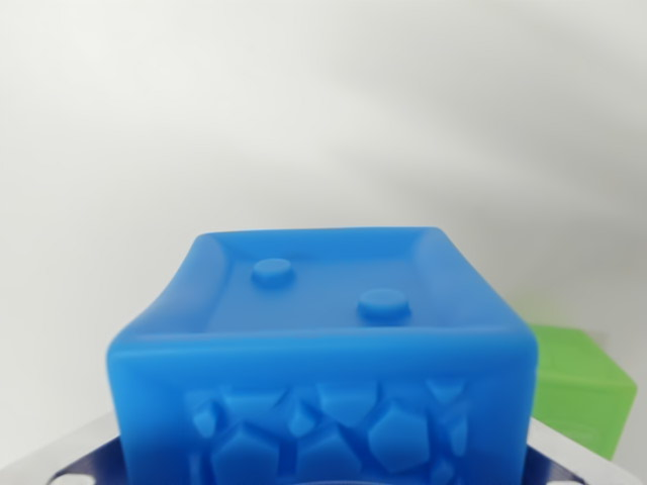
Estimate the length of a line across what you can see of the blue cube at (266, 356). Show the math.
True size ≈ 5.8 cm
Endpoints: (108, 356), (536, 356)
Apparent size = 536 - 108 = 428 px
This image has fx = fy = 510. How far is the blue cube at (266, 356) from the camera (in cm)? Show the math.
Depth = focal length * true size / apparent size = 510 * 5.8 / 428 = 6.9 cm
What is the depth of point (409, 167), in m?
0.245
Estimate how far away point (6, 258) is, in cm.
25.8
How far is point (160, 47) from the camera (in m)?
0.231
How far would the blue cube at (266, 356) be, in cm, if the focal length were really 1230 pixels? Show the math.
Depth = focal length * true size / apparent size = 1230 * 5.8 / 428 = 16.7 cm
